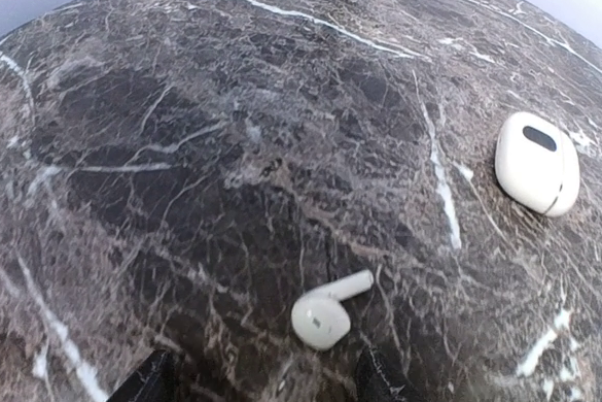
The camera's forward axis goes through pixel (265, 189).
Relative to the camera, where is the white earbud? Axes are x forward, y left, z up; units are millimeters. Answer: [97, -16, -38]
